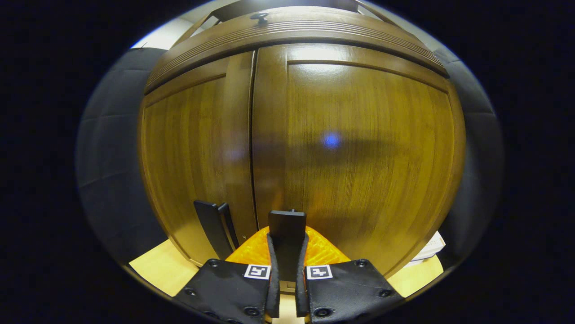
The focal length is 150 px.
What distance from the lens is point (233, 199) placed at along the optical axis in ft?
0.483

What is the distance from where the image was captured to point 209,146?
0.461 ft

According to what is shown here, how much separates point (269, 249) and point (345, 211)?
3.37 inches

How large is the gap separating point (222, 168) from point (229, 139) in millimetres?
36

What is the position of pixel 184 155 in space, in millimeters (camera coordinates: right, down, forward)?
(-135, -15, 151)

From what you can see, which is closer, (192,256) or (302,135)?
(302,135)

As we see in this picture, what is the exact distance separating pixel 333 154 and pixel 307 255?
95 millimetres

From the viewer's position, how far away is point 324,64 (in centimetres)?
10.2

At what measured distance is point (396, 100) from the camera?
0.315 feet

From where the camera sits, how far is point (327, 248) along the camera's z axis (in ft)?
0.290

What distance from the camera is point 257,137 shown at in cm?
12.7

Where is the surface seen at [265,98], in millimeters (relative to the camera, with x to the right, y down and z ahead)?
(-21, -69, 117)

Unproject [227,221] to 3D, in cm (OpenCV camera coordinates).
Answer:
(-6.9, 7.2, 14.4)

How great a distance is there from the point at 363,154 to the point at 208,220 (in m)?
0.173

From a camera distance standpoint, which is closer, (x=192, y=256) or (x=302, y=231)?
(x=302, y=231)

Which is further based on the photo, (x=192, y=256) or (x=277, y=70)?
(x=192, y=256)

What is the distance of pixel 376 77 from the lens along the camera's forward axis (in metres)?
0.094

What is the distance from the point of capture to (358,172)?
121 millimetres

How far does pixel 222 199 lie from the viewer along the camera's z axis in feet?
0.500

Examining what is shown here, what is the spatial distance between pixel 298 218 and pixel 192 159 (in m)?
0.143

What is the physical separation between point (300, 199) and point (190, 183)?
146 millimetres
